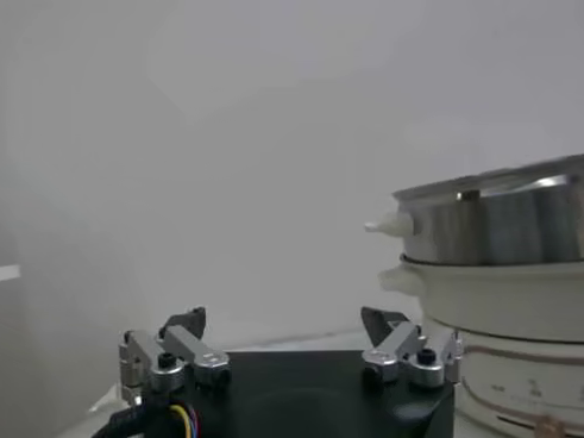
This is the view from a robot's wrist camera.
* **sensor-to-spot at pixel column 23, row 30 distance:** 69 cm
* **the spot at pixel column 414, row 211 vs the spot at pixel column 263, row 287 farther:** the spot at pixel column 263, row 287
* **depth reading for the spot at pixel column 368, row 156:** 71 cm
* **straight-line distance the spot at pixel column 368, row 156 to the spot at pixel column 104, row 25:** 53 cm
